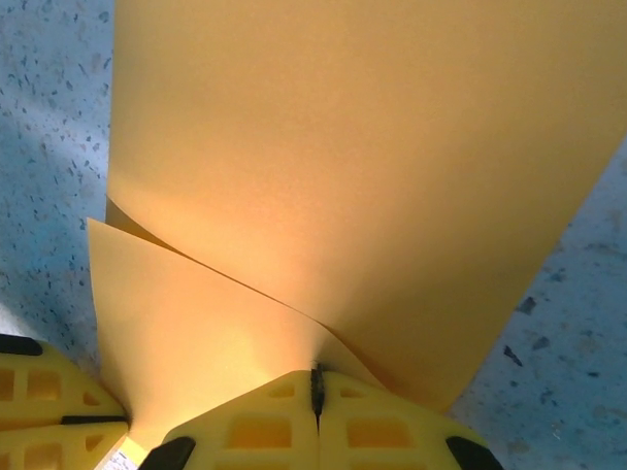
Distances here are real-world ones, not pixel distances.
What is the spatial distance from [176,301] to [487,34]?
0.092m

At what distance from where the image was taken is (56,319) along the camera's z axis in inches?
5.66

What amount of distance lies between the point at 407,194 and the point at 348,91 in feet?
0.070

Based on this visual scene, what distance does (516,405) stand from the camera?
7.3 cm

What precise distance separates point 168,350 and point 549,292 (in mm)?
98

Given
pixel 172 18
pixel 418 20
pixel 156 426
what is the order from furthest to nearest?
pixel 156 426
pixel 172 18
pixel 418 20

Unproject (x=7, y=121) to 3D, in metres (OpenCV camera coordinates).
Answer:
(-0.095, -0.036, 0.125)

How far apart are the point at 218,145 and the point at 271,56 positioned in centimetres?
2.3

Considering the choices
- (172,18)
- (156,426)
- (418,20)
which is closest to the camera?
(418,20)

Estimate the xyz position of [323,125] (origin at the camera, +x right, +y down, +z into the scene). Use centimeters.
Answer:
(0.2, -2.1, 7.7)

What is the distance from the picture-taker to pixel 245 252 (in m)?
0.094

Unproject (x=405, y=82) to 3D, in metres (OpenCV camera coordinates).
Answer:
(0.015, -0.026, 0.068)

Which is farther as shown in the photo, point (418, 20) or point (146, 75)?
point (146, 75)

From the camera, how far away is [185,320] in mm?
109

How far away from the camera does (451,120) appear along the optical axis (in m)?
0.066

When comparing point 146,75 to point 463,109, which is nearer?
point 463,109

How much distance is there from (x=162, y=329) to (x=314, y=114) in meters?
0.076

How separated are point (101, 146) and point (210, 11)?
4.9cm

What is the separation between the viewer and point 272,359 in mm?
98

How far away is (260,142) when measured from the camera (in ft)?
0.276

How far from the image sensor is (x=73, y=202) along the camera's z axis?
120 millimetres

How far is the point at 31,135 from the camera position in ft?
0.398
